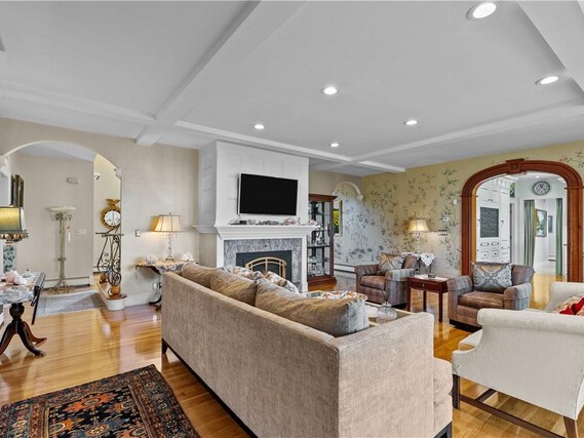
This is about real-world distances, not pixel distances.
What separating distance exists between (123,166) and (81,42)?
2.68 meters

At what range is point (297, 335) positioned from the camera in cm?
140

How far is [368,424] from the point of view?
1.32 meters

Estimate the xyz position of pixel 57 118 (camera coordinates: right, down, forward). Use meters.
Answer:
(-2.95, -1.27, 3.94)

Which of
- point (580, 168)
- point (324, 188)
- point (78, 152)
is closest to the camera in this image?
point (580, 168)

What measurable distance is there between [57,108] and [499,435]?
4830mm

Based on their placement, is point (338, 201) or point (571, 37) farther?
point (338, 201)

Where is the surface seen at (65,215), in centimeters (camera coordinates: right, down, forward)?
(-462, -6, 639)

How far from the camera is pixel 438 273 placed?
6730 mm

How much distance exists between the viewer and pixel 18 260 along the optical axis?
600 cm

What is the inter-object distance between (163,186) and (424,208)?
5.33 m

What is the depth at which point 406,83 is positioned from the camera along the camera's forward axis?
3082 millimetres

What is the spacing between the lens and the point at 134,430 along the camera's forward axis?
6.28ft

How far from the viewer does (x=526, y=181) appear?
893 centimetres

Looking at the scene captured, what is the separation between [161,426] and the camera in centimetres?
196

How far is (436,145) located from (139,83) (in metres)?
4.33

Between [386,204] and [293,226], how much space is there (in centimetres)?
300

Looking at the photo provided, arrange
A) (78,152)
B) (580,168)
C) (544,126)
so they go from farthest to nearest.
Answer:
1. (78,152)
2. (580,168)
3. (544,126)

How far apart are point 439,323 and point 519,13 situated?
330 centimetres

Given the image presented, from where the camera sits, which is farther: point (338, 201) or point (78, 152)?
point (338, 201)

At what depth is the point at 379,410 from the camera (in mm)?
1369

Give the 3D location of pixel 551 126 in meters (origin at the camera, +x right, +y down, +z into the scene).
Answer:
(3.39, -1.21, 4.18)

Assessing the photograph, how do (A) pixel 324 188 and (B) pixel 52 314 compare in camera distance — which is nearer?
(B) pixel 52 314
